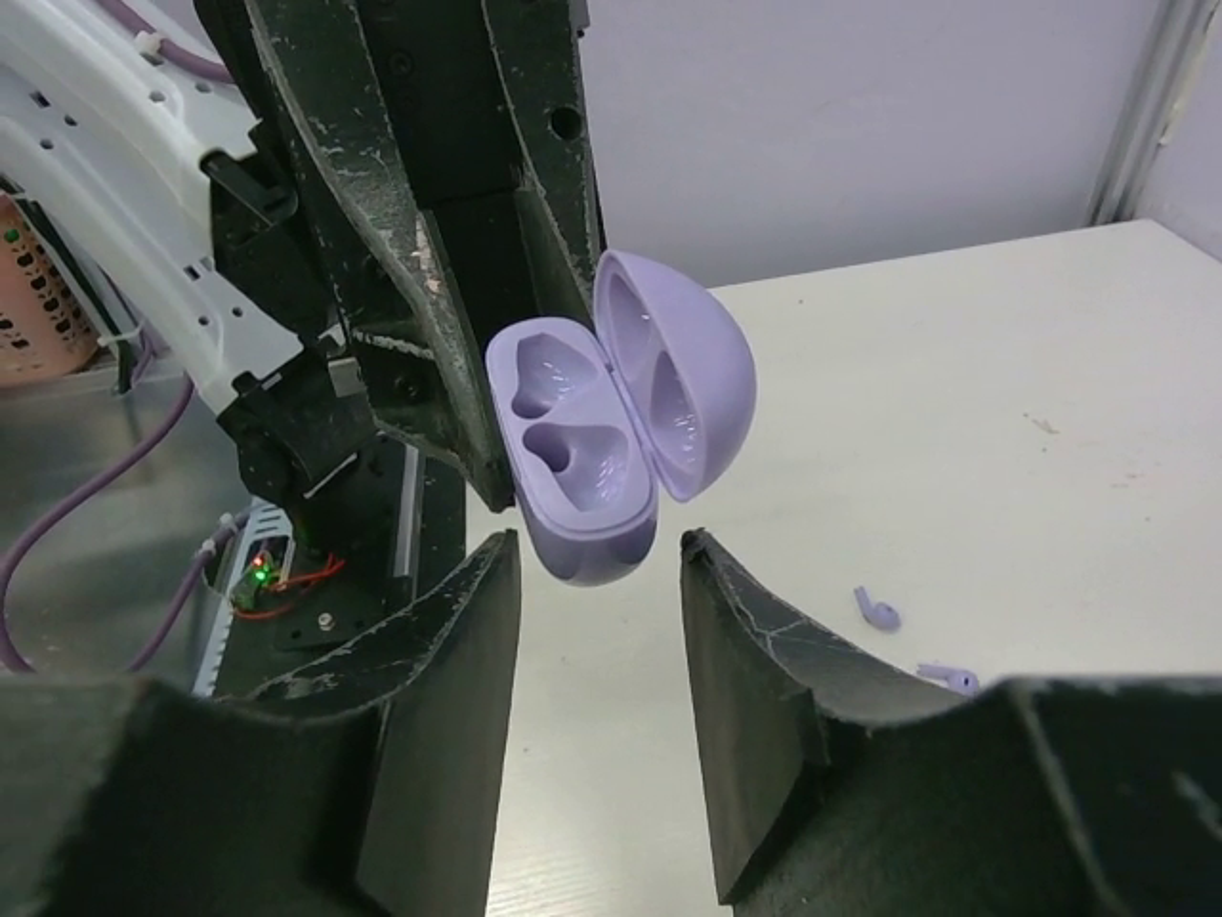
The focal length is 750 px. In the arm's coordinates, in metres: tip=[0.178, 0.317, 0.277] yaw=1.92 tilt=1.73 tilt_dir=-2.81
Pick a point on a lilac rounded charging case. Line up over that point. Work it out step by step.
Lilac rounded charging case: pixel (583, 449)
Going straight down, the gripper lands at: (601, 545)
Offset right in the picture ≈ 0.000 m
Offset up in the picture ≈ -0.009 m, after correcting for the viewing angle (in raw pixels, the point is above the landing spot)
Picture right, in the arm's axes = (cos(yaw), sin(yaw)) = (cos(1.92), sin(1.92)) = (-0.342, 0.940)
Picture up, in the arm's axes = (-sin(yaw), cos(yaw)) = (-0.940, -0.342)
Move = offset right × picture right + offset up × picture up = 0.000 × (-0.342, 0.940) + (-0.009) × (-0.940, -0.342) = (0.008, 0.003) m
Goal = tip + move = (0.178, 0.317) + (0.008, 0.003) = (0.186, 0.320) m
Distance to move = √(0.008² + 0.003²) = 0.009 m
Lined up to begin with (within 0.02 m)? 0.009 < 0.02, so yes
